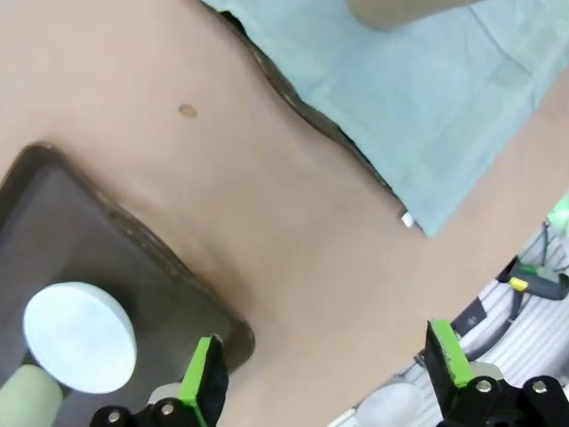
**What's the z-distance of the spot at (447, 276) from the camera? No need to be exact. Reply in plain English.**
Roughly 376 mm.

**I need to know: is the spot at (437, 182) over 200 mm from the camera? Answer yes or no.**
yes

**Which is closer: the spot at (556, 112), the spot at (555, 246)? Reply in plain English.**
The spot at (556, 112).

